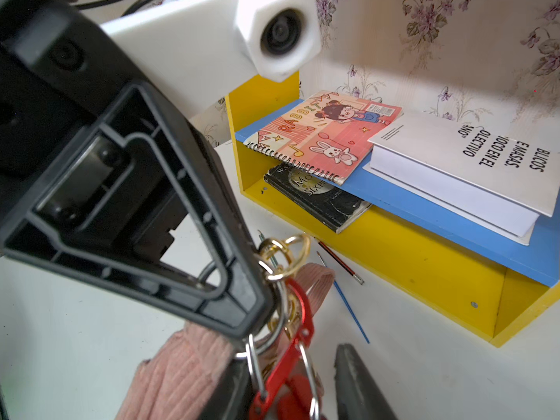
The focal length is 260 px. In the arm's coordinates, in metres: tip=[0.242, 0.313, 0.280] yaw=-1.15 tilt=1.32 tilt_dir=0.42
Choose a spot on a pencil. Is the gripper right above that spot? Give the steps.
Pencil: at (321, 243)
Spot straight below the gripper: (293, 357)
Offset right in the image ≈ 0.050 m
Offset up in the image ≈ 0.286 m
Image right, in the arm's axes = (cos(yaw), sin(yaw)) = (cos(-1.15), sin(-1.15)) = (0.408, -0.913)
Image up, in the arm's axes = (-sin(yaw), cos(yaw)) = (0.913, 0.408)
Move = offset right · image right + offset up · image up = 0.050 · (0.408, -0.913) + 0.286 · (0.913, 0.408) = (0.282, 0.071) m
Goal = tip + move = (0.242, 0.313) + (0.282, 0.071) = (0.524, 0.384) m
Distance to move = √(0.282² + 0.071²) = 0.291 m
Lined up (within 0.02 m)? 0.291 ≥ 0.02, so no
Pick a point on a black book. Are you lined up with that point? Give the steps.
Black book: at (329, 202)
Spot straight below the gripper: (293, 357)
Offset right in the image ≈ 0.070 m
Offset up in the image ≈ 0.362 m
Image right, in the arm's axes = (cos(yaw), sin(yaw)) = (cos(-1.15), sin(-1.15)) = (0.408, -0.913)
Image up, in the arm's axes = (-sin(yaw), cos(yaw)) = (0.913, 0.408)
Move = offset right · image right + offset up · image up = 0.070 · (0.408, -0.913) + 0.362 · (0.913, 0.408) = (0.359, 0.084) m
Goal = tip + move = (0.242, 0.313) + (0.359, 0.084) = (0.601, 0.397) m
Distance to move = √(0.359² + 0.084²) = 0.369 m
Lined up (within 0.02 m)? 0.369 ≥ 0.02, so no
